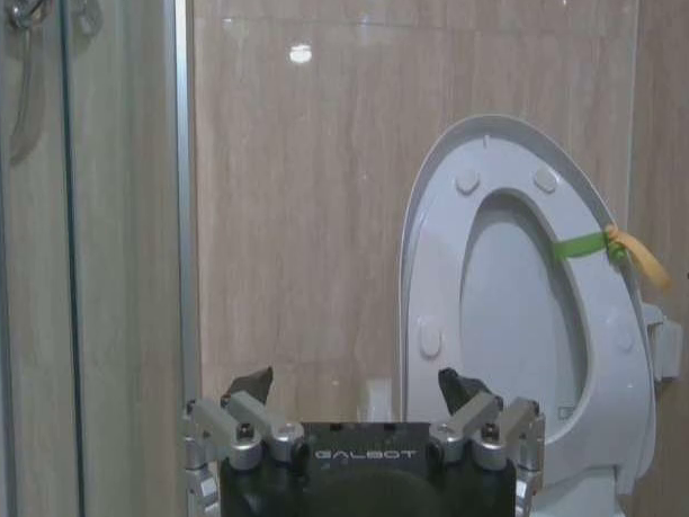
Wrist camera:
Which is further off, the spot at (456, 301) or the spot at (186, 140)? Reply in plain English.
Looks like the spot at (186, 140).
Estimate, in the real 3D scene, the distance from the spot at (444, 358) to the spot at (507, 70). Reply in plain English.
Roughly 635mm.
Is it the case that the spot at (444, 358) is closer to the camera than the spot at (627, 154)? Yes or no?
yes
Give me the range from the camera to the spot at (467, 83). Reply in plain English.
About 887mm.
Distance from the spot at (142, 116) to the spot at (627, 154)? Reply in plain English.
Estimated: 1165mm.
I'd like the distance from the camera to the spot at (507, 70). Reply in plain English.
894mm.
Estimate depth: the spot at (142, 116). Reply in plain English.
I'd say 800mm.
